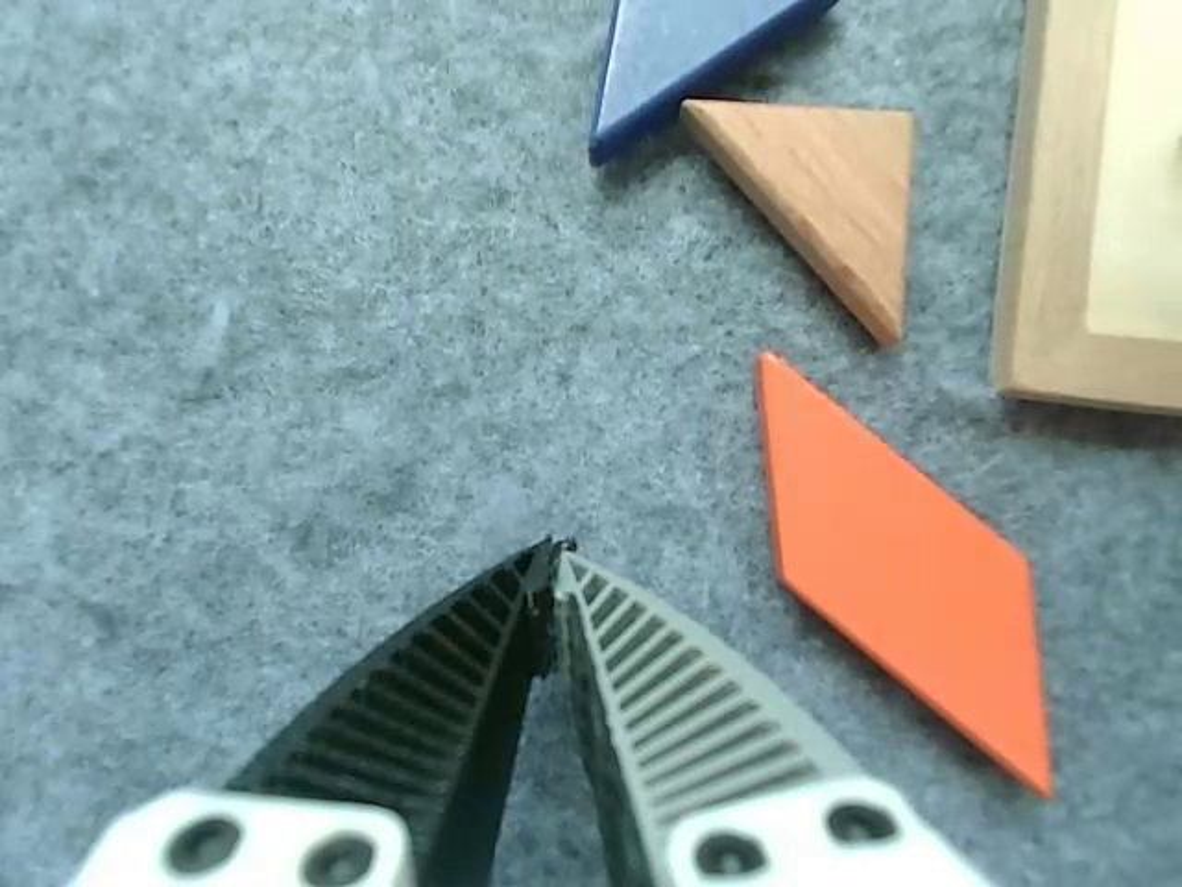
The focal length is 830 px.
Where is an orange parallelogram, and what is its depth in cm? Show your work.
Pixel: (907, 571)
Edges: (851, 639), (961, 505)
Apparent span = sqrt((961 - 851)^2 + (639 - 505)^2) = 173 px
True span: about 2.5 cm
Depth = focal length * true span / apparent span = 830 * 2.5 / 173 = 12.0 cm
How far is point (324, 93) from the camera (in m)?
0.138
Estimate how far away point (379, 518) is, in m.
0.134
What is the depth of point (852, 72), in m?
0.134
